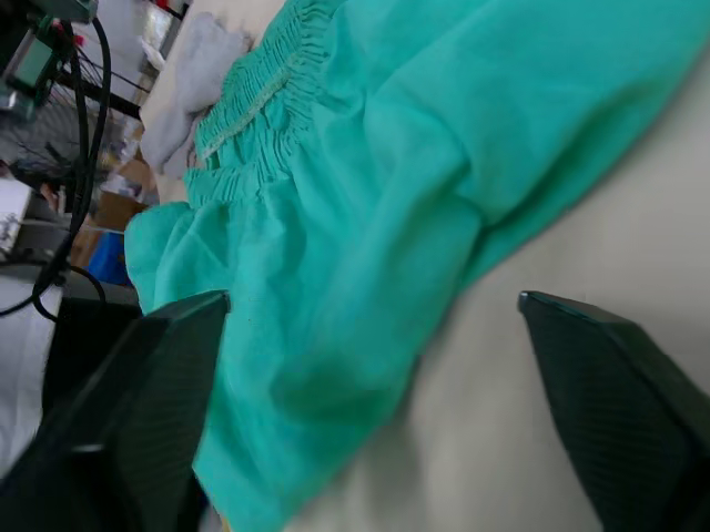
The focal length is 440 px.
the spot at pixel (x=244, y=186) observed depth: 21.5 cm
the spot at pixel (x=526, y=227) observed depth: 10.7 cm
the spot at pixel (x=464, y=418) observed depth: 11.1 cm
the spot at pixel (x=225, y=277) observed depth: 18.2 cm
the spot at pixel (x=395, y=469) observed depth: 12.1 cm
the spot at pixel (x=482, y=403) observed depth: 10.8 cm
